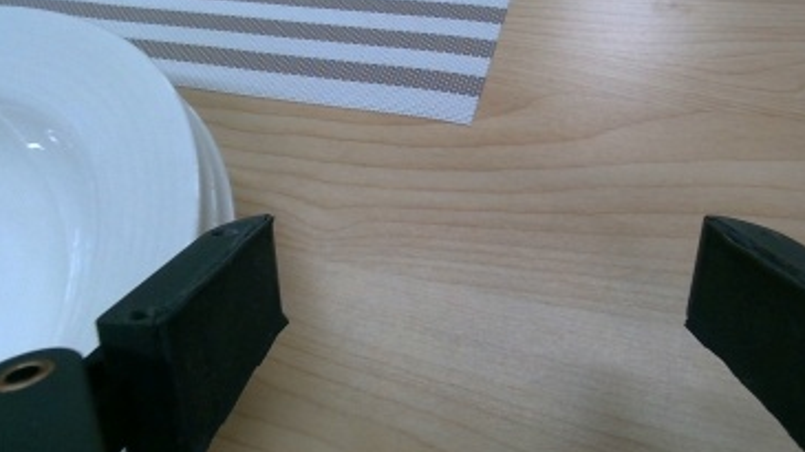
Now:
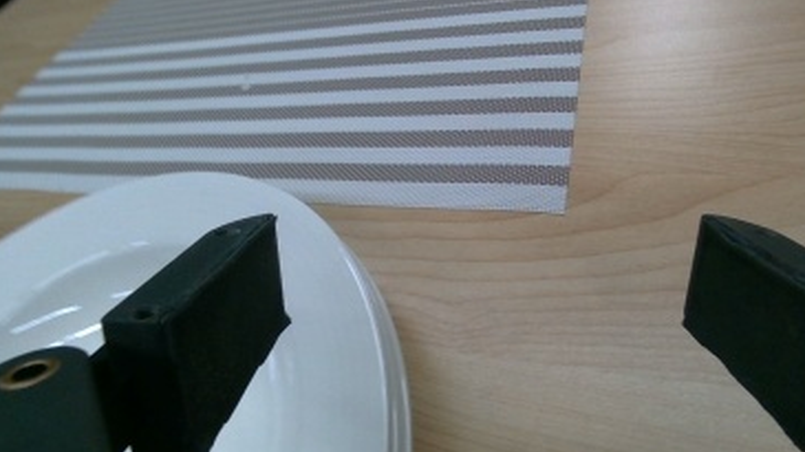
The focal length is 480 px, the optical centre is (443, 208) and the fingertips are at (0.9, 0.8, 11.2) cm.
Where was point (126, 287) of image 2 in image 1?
out of view
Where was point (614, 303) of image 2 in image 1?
[508, 221]
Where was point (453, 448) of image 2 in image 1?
[298, 364]
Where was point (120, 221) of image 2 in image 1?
out of view
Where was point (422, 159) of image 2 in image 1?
[323, 54]
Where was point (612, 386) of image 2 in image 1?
[488, 308]
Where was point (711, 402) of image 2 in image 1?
[592, 331]
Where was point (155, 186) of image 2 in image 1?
out of view
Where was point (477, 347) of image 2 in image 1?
[347, 256]
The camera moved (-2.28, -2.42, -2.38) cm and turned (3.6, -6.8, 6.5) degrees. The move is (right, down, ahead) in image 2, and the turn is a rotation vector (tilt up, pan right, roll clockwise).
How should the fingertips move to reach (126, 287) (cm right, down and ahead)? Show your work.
Match in image 1: out of view, so can't triangulate
Estimated depth: about 18.8 cm
Right of the camera = (x - centre x) * depth / focal length = (126 - 443) * 18.8 / 480 = -12.4 cm
Down from the camera = (y - centre y) * depth / focal length = (287 - 208) * 18.8 / 480 = 3.1 cm
From the fingertips = (right, down, depth) - fingertips = (-12.4, 3.1, 18.8) - (0.9, 0.8, 11.2) = (-13.3, 2.3, 7.6) cm
Between the fingers? no
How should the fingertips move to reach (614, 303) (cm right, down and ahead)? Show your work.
Match in image 1: (508, 221)
Lens distortion: small
Corrected for the turn = (508, 221) rotated by (-3.6, 6.8, -6.5) degrees = (570, 241)
Disparity in y = 241 - 303 = -62 px
Pixels from centre = 241 - 208 = 33 px
Depth = (focal length * move down - pixels from centre * move ahead) / disparity = (480 * (-2.42) - 33 * (-2.38)) / (-62) = (-1161.6 - (-78.54)) / (-62) = -1083.06 / (-62) = 17.5 cm
Right of the camera = (x - centre x) * depth / focal length = (614 - 443) * 17.5 / 480 = 6.2 cm
Down from the camera = (y - centre y) * depth / focal length = (303 - 208) * 17.5 / 480 = 3.5 cm
From the fingertips = (right, down, depth) - fingertips = (6.2, 3.5, 17.5) - (0.9, 0.8, 11.2) = (5.3, 2.7, 6.3) cm
Between the fingers? no
